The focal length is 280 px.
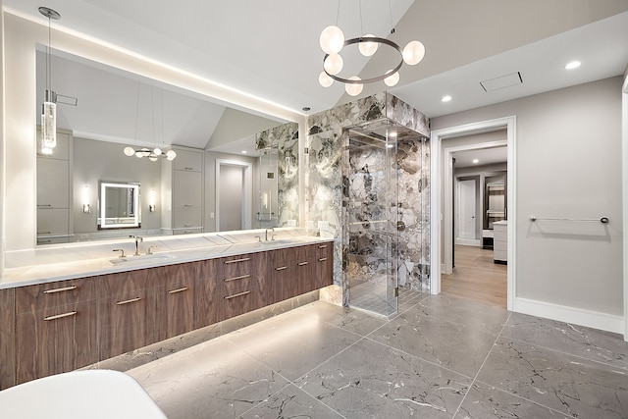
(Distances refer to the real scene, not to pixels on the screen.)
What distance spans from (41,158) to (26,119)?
0.97 feet

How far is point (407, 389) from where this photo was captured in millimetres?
2029

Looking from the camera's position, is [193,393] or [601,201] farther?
[601,201]

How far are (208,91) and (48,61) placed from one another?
1.30m

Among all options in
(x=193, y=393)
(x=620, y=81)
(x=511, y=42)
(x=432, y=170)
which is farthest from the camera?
(x=432, y=170)

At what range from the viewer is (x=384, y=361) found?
2387 millimetres

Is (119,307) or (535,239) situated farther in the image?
(535,239)

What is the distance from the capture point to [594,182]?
3.05 m

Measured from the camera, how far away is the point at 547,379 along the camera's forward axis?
214cm

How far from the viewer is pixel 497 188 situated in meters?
8.31

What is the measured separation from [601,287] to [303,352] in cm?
329

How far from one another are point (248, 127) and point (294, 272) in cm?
192

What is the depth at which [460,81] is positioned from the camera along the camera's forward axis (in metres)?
3.04

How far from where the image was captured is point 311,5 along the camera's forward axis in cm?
264

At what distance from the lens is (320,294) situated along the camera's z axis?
404cm

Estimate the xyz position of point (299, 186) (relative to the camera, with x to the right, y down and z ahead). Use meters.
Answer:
(-0.21, -0.33, 4.07)

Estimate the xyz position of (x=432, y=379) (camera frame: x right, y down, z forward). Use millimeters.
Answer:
(918, 1318, 2137)

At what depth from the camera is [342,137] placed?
3727mm

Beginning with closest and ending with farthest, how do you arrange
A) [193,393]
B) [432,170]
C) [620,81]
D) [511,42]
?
[193,393], [511,42], [620,81], [432,170]

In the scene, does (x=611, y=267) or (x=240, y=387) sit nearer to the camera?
(x=240, y=387)

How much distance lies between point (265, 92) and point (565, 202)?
12.4ft

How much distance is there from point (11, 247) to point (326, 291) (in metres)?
3.22

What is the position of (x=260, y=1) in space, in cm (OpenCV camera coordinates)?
(-47, -183, 242)
